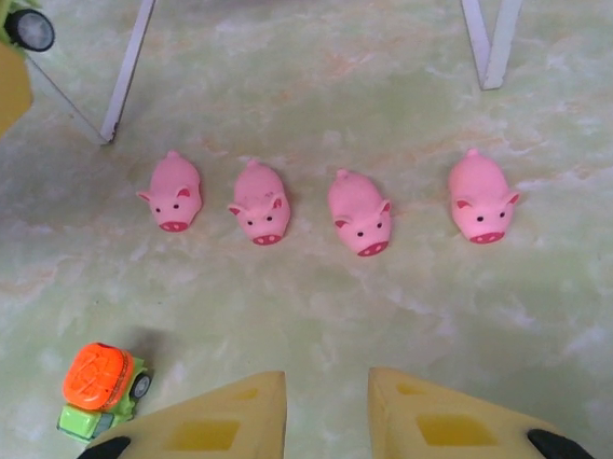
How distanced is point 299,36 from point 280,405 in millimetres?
317

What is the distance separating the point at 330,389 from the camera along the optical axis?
0.210 metres

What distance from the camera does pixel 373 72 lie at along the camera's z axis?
30.1cm

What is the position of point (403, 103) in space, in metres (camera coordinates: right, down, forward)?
(0.066, -0.086, 0.283)

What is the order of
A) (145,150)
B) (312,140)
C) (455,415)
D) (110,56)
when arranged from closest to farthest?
(455,415), (312,140), (145,150), (110,56)

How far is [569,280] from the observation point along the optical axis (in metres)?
0.209

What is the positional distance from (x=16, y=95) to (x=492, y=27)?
0.978ft

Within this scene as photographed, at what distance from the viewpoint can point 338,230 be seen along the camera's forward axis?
0.752 feet

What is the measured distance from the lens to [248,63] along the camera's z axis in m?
0.333

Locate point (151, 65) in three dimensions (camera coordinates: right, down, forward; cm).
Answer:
(-13.1, -14.0, 35.7)

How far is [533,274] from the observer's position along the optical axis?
0.214 meters

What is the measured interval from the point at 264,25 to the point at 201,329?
0.837 feet

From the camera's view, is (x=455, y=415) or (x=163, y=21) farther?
(x=163, y=21)

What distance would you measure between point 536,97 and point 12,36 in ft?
0.903

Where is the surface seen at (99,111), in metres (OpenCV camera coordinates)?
(-0.168, -0.096, 0.343)

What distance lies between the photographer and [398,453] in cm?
6.2

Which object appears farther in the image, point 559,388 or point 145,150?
point 145,150

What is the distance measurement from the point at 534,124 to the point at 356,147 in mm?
111

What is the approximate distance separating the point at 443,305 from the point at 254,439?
17.2cm

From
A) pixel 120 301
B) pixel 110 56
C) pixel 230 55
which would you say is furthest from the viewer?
pixel 110 56

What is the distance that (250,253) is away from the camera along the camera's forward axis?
0.835 feet

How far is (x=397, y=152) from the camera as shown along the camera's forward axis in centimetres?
26.6

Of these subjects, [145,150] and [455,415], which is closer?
[455,415]
